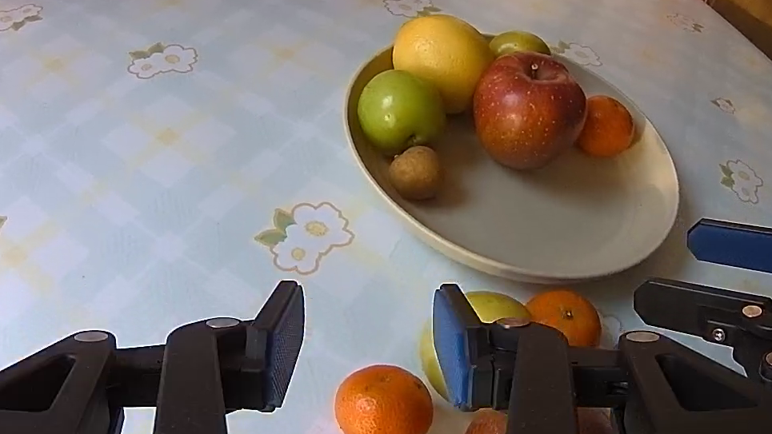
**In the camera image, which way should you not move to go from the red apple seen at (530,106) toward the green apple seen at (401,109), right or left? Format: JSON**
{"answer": "right"}

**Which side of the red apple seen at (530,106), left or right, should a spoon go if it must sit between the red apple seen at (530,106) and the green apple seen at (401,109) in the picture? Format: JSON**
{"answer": "left"}

